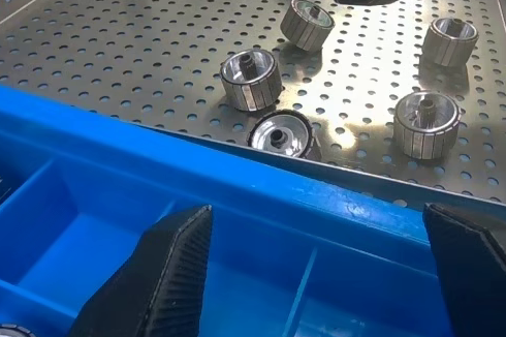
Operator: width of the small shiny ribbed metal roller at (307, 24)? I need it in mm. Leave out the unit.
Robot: 35
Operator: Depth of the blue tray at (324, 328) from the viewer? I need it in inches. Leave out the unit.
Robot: 6.7
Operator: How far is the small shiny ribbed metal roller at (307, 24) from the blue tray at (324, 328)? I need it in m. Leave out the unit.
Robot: 0.221
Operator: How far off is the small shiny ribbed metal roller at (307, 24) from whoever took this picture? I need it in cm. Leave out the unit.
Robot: 30.1
